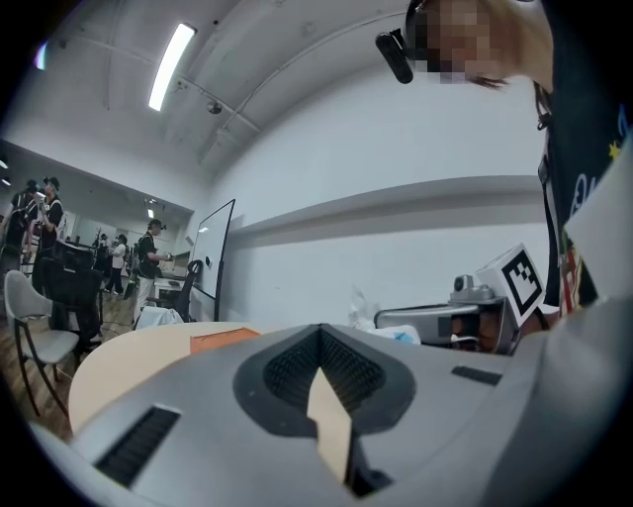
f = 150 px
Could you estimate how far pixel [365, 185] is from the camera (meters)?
0.673m
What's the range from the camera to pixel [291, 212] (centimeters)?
94.8cm
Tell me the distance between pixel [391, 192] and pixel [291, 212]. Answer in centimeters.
60.6cm
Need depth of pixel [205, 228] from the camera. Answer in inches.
67.3in
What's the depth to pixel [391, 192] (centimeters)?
63.1cm
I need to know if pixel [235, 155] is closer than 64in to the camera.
no
